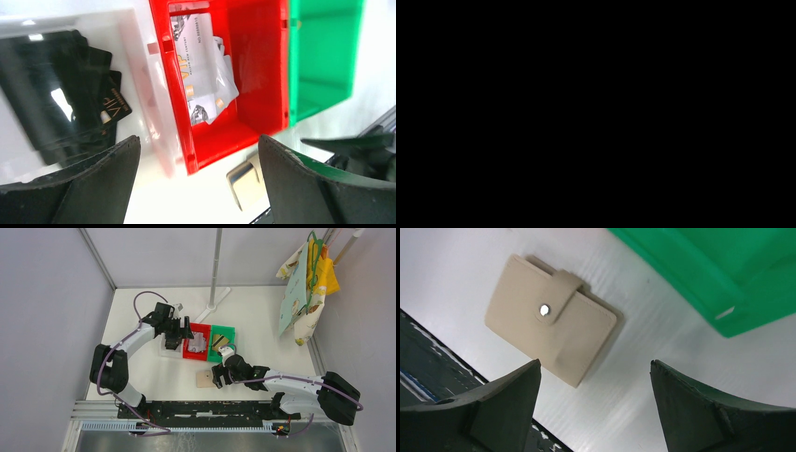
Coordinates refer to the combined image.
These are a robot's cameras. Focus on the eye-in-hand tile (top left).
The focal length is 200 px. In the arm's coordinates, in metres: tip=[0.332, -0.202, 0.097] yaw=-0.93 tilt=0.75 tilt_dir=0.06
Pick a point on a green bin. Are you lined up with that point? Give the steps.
Green bin: at (322, 46)
Going straight down, the gripper lands at: (191, 131)
Gap right in the picture ~ 0.208 m
Gap up in the picture ~ 0.070 m
Picture right, in the arm's axes = (cos(yaw), sin(yaw)) = (cos(-0.93), sin(-0.93)) = (0.598, -0.802)
Picture up, in the arm's axes = (-sin(yaw), cos(yaw)) = (0.802, 0.598)
Move = gap right * picture right + gap up * picture up = 0.208 * (0.598, -0.802) + 0.070 * (0.802, 0.598) = (0.181, -0.125) m
New position = tip + move = (0.332, -0.202) + (0.181, -0.125) = (0.513, -0.327) m
Length of the move = sqrt(0.181**2 + (-0.125)**2) = 0.220 m
Lined up (within 0.02 m)? 0.220 >= 0.02, so no
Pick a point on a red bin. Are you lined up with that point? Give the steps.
Red bin: at (262, 70)
Going straight down, the gripper lands at: (191, 131)
Gap right in the picture ~ 0.093 m
Gap up in the picture ~ 0.043 m
Picture right, in the arm's axes = (cos(yaw), sin(yaw)) = (cos(-0.93), sin(-0.93)) = (0.598, -0.802)
Picture up, in the arm's axes = (-sin(yaw), cos(yaw)) = (0.802, 0.598)
Move = gap right * picture right + gap up * picture up = 0.093 * (0.598, -0.802) + 0.043 * (0.802, 0.598) = (0.090, -0.049) m
New position = tip + move = (0.332, -0.202) + (0.090, -0.049) = (0.422, -0.251) m
Length of the move = sqrt(0.090**2 + (-0.049)**2) = 0.102 m
Lined up (within 0.02 m)? 0.102 >= 0.02, so no
